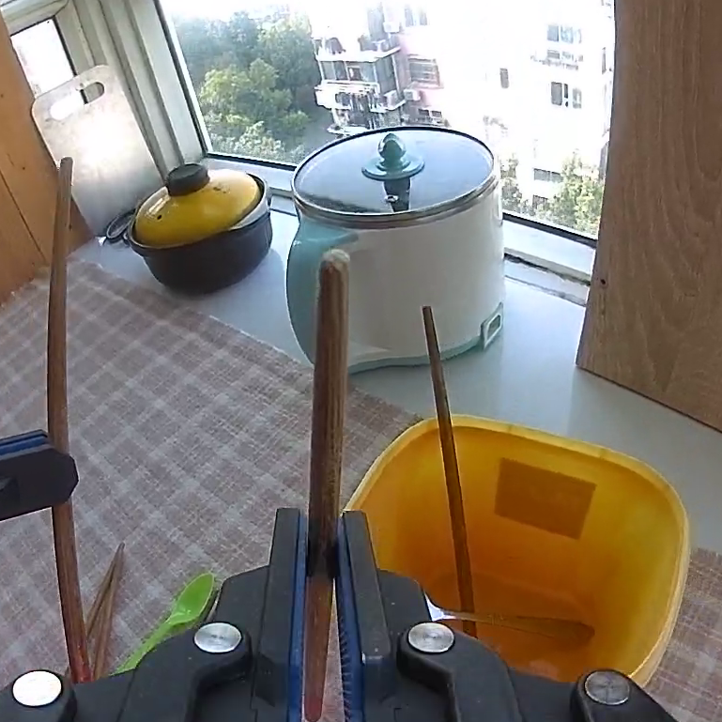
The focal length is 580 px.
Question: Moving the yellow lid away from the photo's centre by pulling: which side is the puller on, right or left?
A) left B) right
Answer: A

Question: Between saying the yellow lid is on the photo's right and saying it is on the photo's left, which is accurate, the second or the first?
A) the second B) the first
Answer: A

